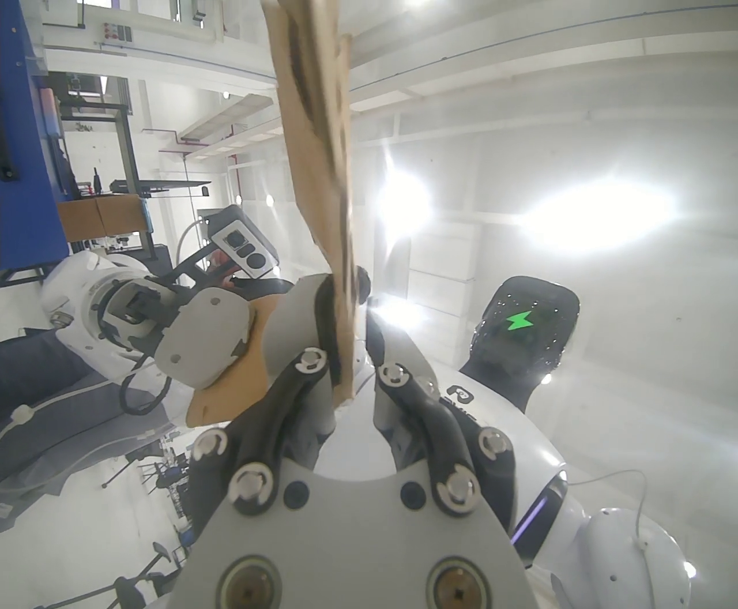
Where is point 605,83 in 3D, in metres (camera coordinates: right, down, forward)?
(2.417, -2.164, 2.435)

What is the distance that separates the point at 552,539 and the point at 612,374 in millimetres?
3345

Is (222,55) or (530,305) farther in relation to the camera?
(222,55)

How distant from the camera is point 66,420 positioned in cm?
53.0

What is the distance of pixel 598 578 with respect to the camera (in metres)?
0.252

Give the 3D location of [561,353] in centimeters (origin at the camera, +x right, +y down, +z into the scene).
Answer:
(37.4, 9.0, 49.5)

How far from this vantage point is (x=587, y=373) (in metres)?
2.803

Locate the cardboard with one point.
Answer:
(317, 150)

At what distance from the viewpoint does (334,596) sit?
48 mm

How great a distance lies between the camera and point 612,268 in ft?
8.180

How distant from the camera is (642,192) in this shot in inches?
89.30

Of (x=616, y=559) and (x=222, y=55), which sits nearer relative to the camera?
(x=616, y=559)

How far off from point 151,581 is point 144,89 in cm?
808.6

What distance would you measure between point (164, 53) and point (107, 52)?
0.877 m

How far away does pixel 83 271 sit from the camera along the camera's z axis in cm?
24.7

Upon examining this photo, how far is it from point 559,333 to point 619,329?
9.789ft

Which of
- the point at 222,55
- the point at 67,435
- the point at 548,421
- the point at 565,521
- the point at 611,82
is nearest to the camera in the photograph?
the point at 565,521

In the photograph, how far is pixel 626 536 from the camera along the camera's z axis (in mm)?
269
